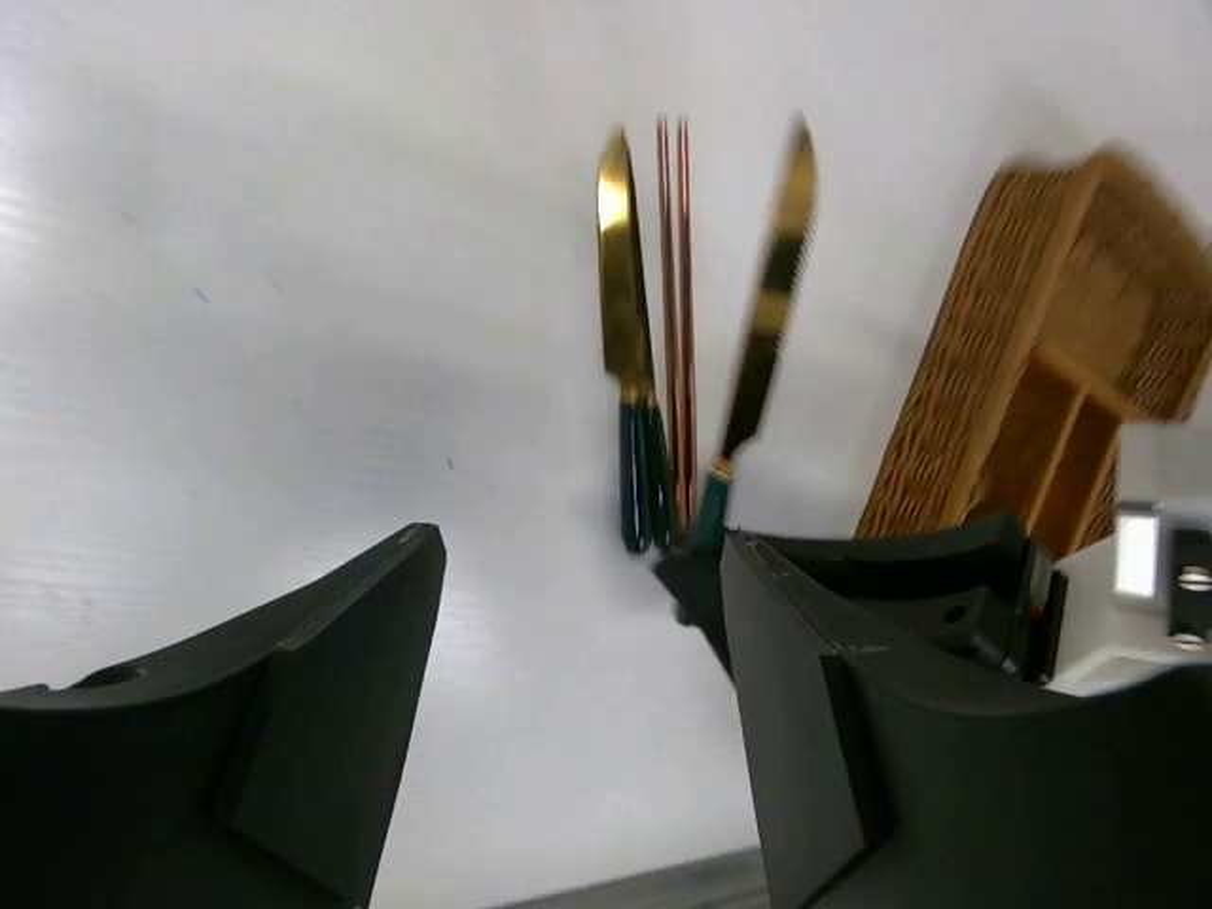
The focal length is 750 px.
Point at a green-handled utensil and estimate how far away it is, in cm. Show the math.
Pixel: (646, 502)
Edge pixels: (609, 142), (649, 541)
Size in the image = √((649 − 609)² + (541 − 142)²) = 401 px
True size ≈ 18.8 cm
Depth = focal length × true size / size in the image = 750 × 18.8 / 401 = 35.2 cm
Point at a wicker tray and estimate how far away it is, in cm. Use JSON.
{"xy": [1070, 332], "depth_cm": 55.7}
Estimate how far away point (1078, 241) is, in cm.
52.7
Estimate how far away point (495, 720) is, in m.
0.364
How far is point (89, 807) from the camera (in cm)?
5.5
